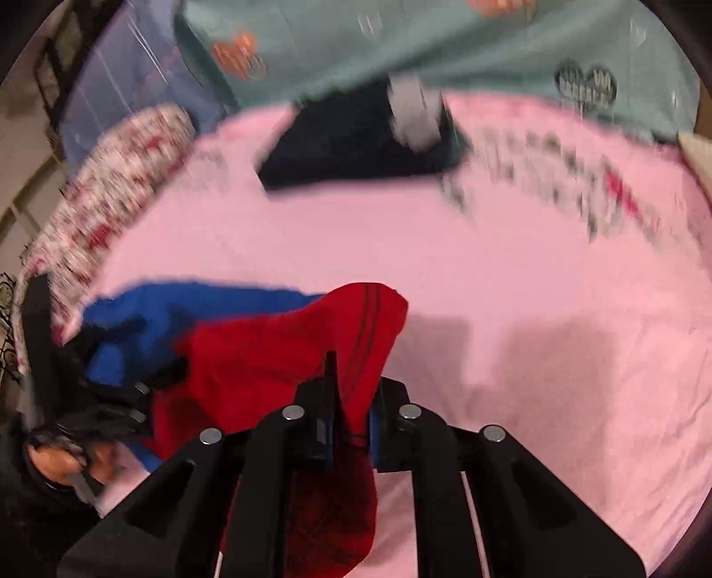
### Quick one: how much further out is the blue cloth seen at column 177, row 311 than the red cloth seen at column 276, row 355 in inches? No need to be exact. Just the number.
3

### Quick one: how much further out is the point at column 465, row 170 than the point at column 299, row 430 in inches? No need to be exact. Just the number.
8

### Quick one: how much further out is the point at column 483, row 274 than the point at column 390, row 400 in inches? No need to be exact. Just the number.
5

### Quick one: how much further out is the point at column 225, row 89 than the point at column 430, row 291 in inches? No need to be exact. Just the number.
13

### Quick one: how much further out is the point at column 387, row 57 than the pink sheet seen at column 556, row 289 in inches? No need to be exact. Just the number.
8

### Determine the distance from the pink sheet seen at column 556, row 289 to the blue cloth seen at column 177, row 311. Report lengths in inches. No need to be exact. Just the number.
13

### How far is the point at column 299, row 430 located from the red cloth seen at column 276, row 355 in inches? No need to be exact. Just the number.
4

